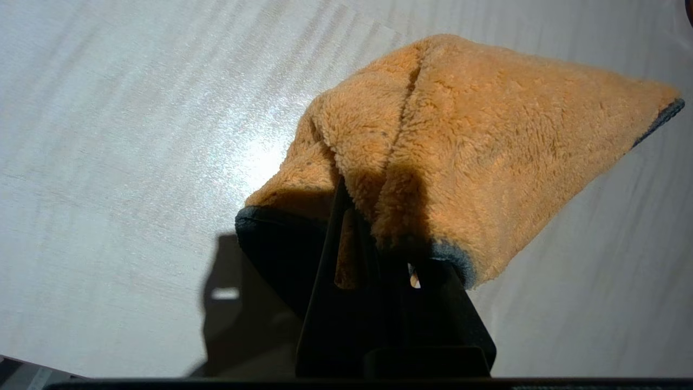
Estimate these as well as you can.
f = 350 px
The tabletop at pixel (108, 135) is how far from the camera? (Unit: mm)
~156 millimeters
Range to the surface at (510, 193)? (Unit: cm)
~14.0 centimeters
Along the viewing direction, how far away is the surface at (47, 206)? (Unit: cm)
~15.0 centimeters
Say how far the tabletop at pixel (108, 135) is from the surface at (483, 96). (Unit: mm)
~163 millimeters
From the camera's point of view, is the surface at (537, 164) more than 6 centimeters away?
yes
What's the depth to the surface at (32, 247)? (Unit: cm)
~14.9 centimeters
